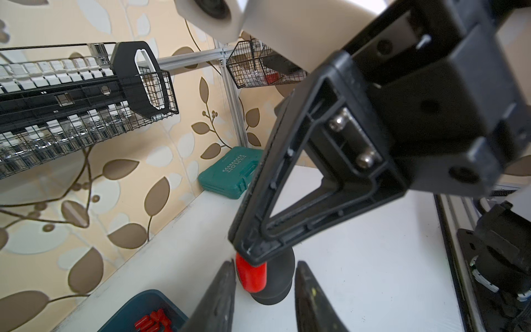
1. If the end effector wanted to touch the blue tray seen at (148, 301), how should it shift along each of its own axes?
23.1 centimetres left, 30.1 centimetres down, 15.0 centimetres forward
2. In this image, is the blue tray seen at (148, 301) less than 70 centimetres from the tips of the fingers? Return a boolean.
true
